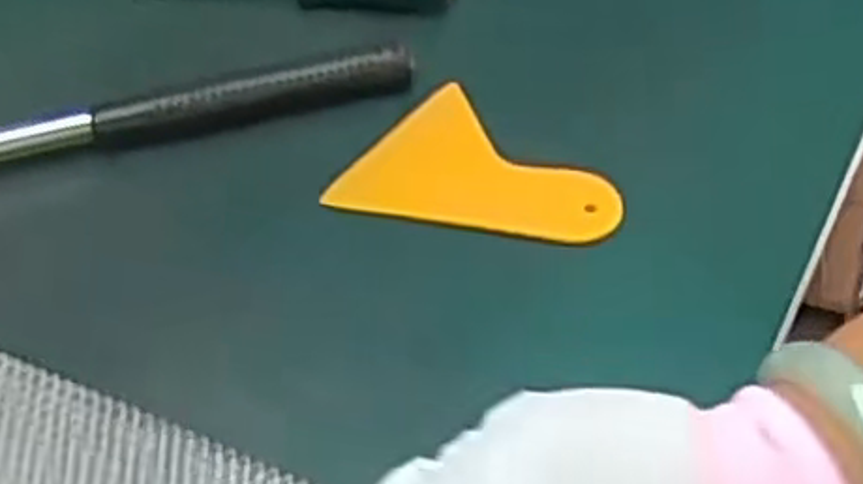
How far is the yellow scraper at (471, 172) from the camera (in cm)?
48.3
